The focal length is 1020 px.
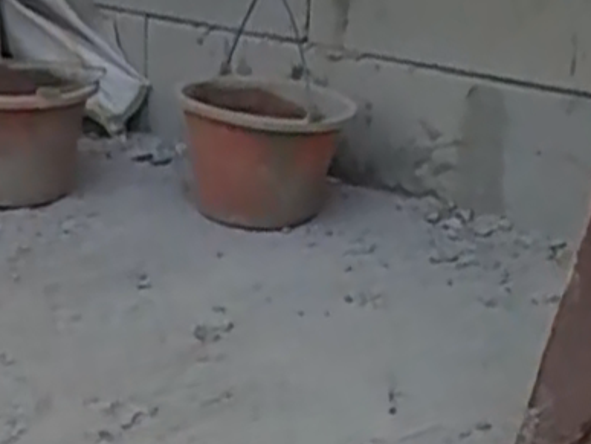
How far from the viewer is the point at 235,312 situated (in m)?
1.12

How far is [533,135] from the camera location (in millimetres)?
1396

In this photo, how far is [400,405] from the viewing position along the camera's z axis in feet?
3.14

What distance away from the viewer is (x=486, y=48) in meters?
1.38

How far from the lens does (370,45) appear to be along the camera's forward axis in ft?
4.84

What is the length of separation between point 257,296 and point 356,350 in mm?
151

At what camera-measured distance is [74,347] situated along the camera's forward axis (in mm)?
1028

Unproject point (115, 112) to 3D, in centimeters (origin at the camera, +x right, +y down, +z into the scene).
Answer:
(-30.3, -18.5, 172.2)

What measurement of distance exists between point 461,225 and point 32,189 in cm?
62.6

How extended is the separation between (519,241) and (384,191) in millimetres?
228

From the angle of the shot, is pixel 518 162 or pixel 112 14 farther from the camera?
pixel 112 14

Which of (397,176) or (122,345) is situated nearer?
(122,345)

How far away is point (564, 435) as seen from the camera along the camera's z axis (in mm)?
730

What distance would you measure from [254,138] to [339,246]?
0.18 meters

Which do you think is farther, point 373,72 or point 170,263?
point 373,72

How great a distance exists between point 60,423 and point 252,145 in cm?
50.7

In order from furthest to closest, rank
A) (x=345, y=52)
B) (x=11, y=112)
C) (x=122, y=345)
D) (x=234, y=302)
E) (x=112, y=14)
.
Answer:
(x=112, y=14) > (x=345, y=52) > (x=11, y=112) > (x=234, y=302) > (x=122, y=345)

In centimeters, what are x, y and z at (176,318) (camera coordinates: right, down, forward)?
(-12.8, 10.3, 109.4)

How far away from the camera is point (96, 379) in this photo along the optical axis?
3.164 ft

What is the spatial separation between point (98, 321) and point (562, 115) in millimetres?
678

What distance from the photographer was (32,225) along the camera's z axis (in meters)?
1.34

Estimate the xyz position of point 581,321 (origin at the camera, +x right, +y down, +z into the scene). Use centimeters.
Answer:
(21.0, 7.3, 74.7)

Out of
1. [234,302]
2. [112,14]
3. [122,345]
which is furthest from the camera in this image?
[112,14]
